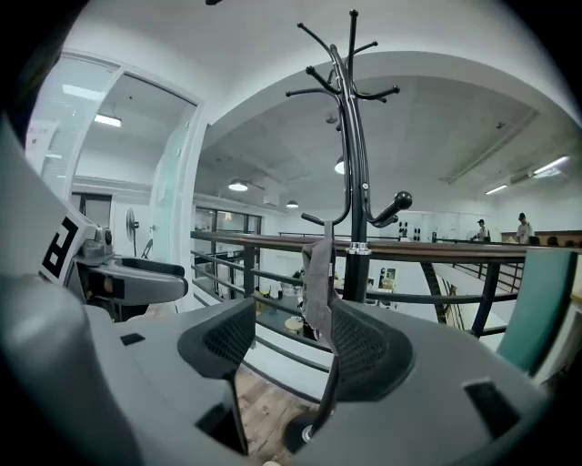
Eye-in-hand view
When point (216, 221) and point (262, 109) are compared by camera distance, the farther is point (216, 221).
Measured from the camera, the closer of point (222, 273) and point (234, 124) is point (234, 124).
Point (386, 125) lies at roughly 2.12 m from the camera.
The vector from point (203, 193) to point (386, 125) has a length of 5.14 m.
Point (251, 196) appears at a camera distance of 4.68 m.
